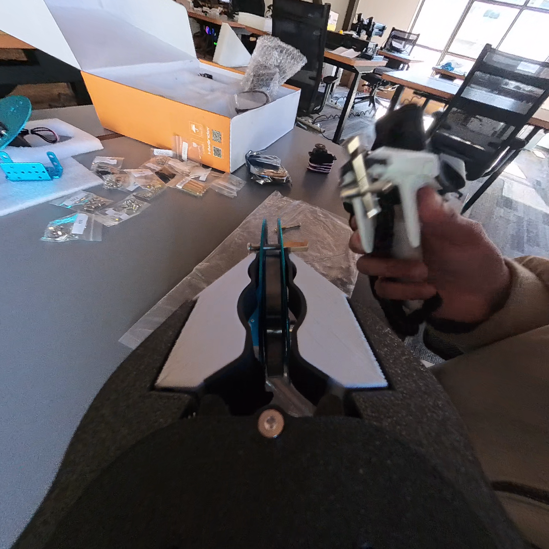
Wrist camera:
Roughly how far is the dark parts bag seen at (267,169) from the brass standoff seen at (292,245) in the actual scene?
roughly 31.9 centimeters
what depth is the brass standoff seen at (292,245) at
roughly 14.1 centimeters
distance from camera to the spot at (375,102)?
roughly 368.8 centimeters
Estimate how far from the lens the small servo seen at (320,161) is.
roughly 45.4 centimeters
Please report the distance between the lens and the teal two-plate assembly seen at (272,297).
roughly 11.6 centimeters
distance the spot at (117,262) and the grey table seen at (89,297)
roughly 4.8 centimeters
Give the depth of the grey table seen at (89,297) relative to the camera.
roughly 22.4 centimeters
